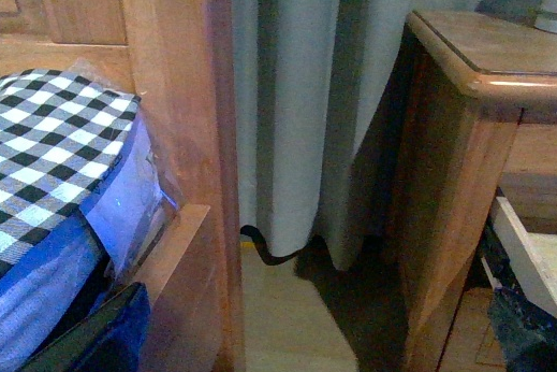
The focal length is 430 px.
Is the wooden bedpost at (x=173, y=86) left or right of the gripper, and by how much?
About 8.1 centimetres left.
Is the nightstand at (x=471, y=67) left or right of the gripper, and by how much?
About 15.7 centimetres right.
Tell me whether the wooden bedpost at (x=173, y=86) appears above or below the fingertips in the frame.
The wooden bedpost at (x=173, y=86) appears above the fingertips in the frame.
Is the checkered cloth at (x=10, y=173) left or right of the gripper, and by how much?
About 13.9 centimetres left.
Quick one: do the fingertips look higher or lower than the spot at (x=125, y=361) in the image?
The fingertips are higher in the image.
